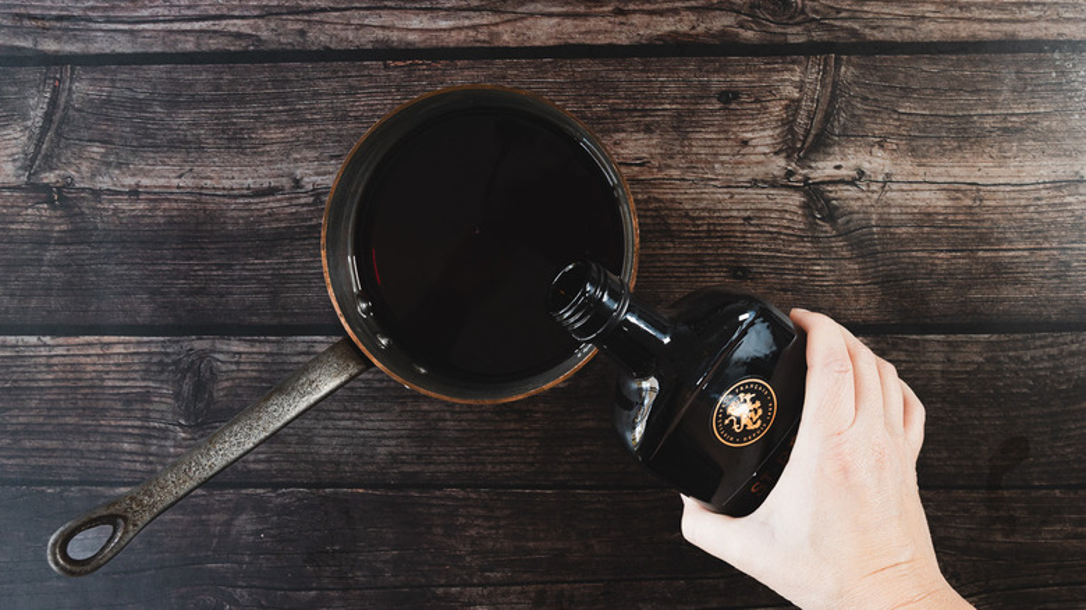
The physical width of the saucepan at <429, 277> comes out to 0.16 m.
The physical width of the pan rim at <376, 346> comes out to 0.16 m.
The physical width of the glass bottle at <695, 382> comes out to 0.09 m.
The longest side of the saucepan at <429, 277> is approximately 0.37 m.
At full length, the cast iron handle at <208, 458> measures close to 0.17 m.
